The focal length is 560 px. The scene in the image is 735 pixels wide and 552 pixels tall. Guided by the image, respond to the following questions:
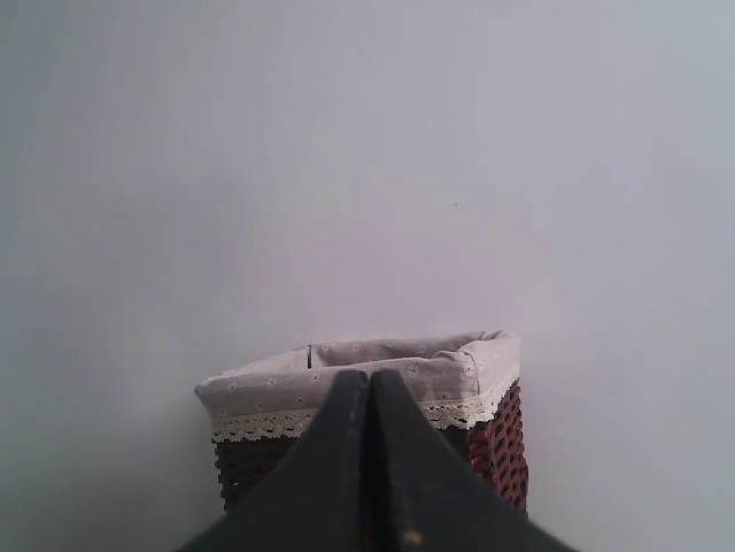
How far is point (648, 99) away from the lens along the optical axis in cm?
64.6

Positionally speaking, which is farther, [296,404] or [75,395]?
[75,395]

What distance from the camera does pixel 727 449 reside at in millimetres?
623

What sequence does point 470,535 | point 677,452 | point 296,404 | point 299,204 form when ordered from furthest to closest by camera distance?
point 299,204
point 677,452
point 296,404
point 470,535

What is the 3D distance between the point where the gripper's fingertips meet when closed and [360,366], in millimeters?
398

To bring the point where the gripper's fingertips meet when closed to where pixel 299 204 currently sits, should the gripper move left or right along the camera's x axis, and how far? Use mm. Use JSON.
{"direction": "left", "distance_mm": 90}

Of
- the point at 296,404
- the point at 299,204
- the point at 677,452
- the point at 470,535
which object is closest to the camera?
the point at 470,535

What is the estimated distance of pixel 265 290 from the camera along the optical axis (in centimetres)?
77.9

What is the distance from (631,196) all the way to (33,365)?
0.884 metres

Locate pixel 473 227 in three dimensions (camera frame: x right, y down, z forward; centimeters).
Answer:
(13.4, -3.2, 70.3)

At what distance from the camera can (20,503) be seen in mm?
902

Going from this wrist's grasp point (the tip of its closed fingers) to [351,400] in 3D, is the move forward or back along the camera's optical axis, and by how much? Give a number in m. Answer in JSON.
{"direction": "back", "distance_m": 0.021}

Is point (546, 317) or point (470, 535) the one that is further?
point (546, 317)

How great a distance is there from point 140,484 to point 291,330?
0.336 m

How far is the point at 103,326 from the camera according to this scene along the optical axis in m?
0.851

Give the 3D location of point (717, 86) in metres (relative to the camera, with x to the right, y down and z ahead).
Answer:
(0.384, -0.181, 0.625)

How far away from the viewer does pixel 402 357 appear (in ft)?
2.344

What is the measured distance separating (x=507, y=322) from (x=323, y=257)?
0.251m

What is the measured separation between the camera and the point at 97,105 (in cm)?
84.6

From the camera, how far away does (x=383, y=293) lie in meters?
0.734

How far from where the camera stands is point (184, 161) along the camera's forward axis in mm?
811

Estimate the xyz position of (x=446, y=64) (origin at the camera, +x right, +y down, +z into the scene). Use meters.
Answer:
(0.101, -0.235, 0.712)

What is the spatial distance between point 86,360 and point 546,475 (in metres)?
0.668

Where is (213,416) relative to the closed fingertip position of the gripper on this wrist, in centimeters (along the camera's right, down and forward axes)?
(-15.3, 13.3, 45.2)

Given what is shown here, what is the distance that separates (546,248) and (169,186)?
0.525 metres

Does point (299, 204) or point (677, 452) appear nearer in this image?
point (677, 452)

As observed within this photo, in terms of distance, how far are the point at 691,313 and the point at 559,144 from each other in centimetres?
23.9
